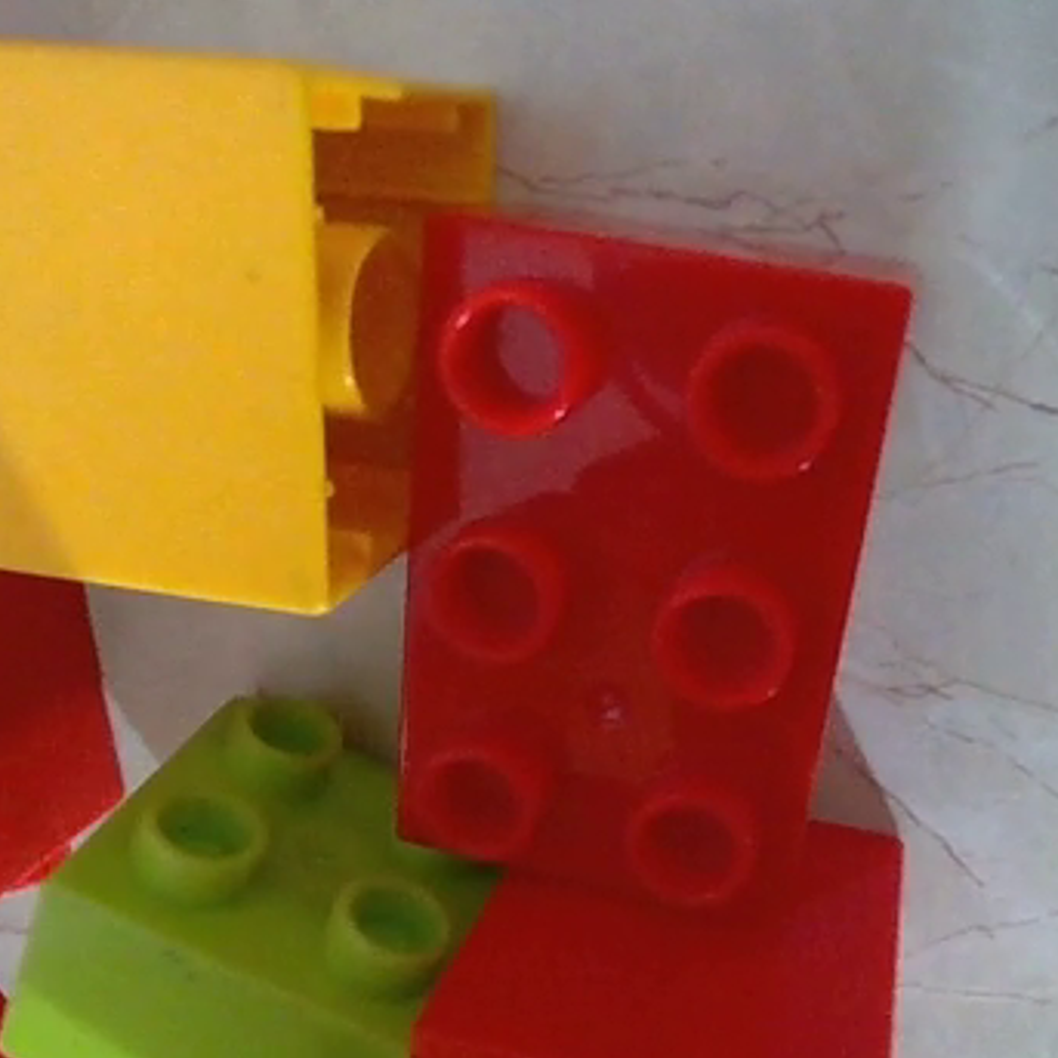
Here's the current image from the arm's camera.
<question>In image terms, which way, left or right, should the gripper shift to go from the lime green brick at (239, 939) over to the small red studded plastic brick at (652, 430)?</question>
<answer>right</answer>
<question>Is it wrong to say that the lime green brick at (239, 939) sits left of the small red studded plastic brick at (652, 430) from the camera's point of view?</question>
<answer>no</answer>
